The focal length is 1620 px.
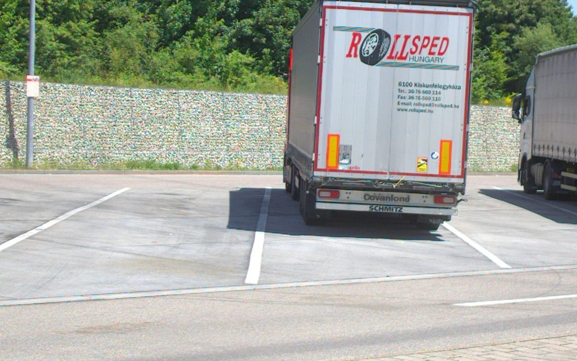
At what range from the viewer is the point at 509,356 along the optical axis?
1110 centimetres

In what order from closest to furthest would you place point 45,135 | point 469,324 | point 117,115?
point 469,324, point 45,135, point 117,115

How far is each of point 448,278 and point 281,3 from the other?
132 feet

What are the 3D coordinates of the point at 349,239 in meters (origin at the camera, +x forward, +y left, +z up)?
(26.16, -0.99, -0.94)

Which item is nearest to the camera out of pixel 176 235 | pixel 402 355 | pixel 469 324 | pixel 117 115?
pixel 402 355

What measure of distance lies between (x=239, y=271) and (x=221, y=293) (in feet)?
8.80

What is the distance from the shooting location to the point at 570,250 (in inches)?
1018

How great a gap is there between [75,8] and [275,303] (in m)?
37.9

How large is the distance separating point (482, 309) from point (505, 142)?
49181mm

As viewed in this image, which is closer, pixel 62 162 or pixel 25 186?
pixel 25 186

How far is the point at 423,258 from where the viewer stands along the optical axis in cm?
2344

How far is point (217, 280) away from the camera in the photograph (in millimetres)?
19322

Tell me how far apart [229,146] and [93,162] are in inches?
234

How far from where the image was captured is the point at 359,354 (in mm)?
12021

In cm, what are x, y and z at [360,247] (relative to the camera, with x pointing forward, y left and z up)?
(2474, -110, -102)

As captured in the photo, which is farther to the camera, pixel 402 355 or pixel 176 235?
pixel 176 235

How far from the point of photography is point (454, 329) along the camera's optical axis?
1397 centimetres

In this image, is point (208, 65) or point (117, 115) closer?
point (117, 115)

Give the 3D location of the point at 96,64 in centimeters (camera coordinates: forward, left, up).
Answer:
(5260, 622, 374)

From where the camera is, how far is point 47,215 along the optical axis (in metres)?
28.6

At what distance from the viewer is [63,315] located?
15.0 metres

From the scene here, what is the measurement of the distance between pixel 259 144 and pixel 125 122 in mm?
5822

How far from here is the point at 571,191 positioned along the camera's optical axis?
42.6 meters
